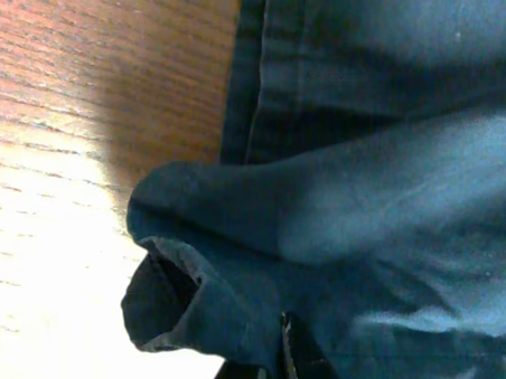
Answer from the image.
Give me the range from the camera to the navy garment at (x=405, y=212). In mm, please.
Answer: 138
left/right distance from the fingertips to the navy garment at (x=405, y=212)
In mm, please. Count left as positive.
Answer: -50
Quick one: in the hand's frame, is the navy garment at (x=405, y=212) up or down from the tool line, and how far? In mm, please. Positive means down.
Answer: -8
